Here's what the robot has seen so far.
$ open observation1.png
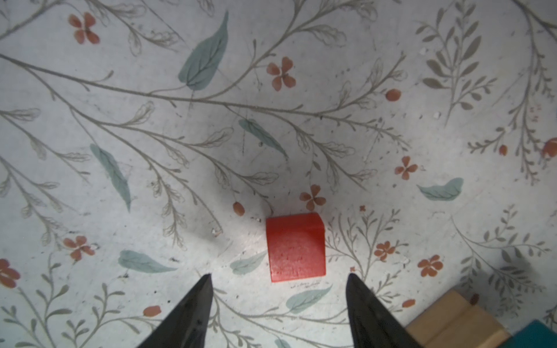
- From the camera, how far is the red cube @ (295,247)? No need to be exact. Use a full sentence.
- As far as I can tell, the red cube @ (295,247) is 101 mm from the camera.
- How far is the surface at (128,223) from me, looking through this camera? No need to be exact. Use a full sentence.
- The distance between the lens and the surface at (128,223) is 108 mm.
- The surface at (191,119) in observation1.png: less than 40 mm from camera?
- No
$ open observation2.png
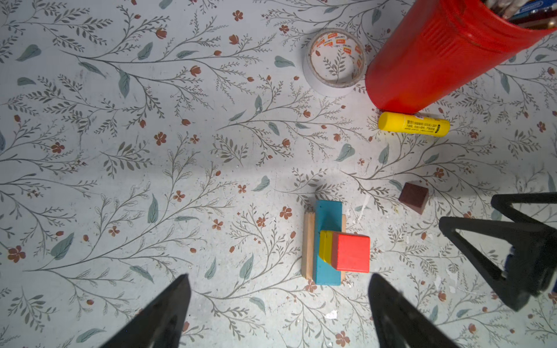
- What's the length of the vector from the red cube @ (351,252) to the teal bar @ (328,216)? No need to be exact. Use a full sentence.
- The estimated distance from the teal bar @ (328,216) to the red cube @ (351,252) is 60 mm.
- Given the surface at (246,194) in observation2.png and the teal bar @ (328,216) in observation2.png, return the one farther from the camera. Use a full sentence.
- From the camera's viewpoint, the farther of the surface at (246,194) in observation2.png and the teal bar @ (328,216) in observation2.png is the surface at (246,194) in observation2.png.
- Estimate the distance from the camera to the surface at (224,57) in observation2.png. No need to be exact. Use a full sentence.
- As far as I can tell, the surface at (224,57) in observation2.png is 295 mm from the camera.
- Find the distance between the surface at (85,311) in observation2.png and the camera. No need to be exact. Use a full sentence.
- The camera depth at the surface at (85,311) in observation2.png is 235 mm.
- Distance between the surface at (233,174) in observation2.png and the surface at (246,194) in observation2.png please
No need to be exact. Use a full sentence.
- Between the surface at (233,174) in observation2.png and the surface at (246,194) in observation2.png, the distance is 32 mm.
